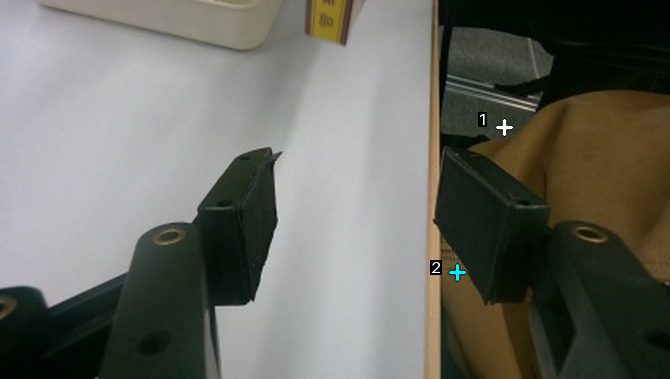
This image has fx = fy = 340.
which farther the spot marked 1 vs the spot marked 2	The spot marked 1.
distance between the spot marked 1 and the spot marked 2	104 cm.
